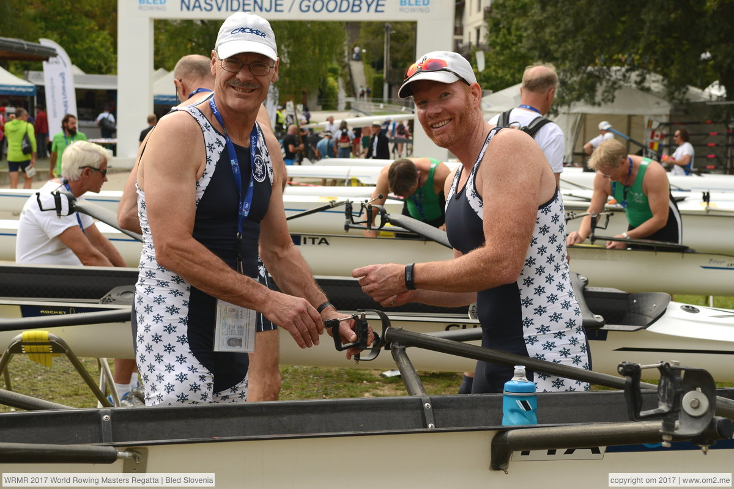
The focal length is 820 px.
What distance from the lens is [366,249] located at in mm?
7402

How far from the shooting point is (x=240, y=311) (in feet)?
8.39

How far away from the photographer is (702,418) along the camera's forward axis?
6.04ft

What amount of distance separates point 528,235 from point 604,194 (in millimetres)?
4812

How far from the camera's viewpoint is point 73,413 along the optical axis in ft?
7.24

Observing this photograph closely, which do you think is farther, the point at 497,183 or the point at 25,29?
the point at 25,29

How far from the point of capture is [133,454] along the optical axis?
2023 millimetres

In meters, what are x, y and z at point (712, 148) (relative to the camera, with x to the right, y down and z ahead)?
(9.97, -2.78, 23.53)

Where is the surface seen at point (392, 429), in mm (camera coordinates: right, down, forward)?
(74, 524, 2312)

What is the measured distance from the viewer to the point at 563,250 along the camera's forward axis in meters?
2.45

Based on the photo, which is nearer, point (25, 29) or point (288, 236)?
point (288, 236)

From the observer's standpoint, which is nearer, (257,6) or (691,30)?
(257,6)

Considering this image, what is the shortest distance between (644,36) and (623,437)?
22.3 m

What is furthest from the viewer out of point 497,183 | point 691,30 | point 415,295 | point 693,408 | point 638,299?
point 691,30

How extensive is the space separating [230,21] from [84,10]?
143 feet

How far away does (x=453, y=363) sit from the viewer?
16.5ft

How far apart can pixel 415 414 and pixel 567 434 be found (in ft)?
1.58

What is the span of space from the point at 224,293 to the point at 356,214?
21.0 feet

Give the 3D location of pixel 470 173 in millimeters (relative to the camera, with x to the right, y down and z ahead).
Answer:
(307, -212, 2434)

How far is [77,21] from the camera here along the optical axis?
133ft

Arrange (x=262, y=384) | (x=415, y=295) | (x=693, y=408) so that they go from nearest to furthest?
(x=693, y=408), (x=415, y=295), (x=262, y=384)

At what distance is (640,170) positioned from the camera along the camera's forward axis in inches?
240

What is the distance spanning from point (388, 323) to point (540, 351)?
22.8 inches
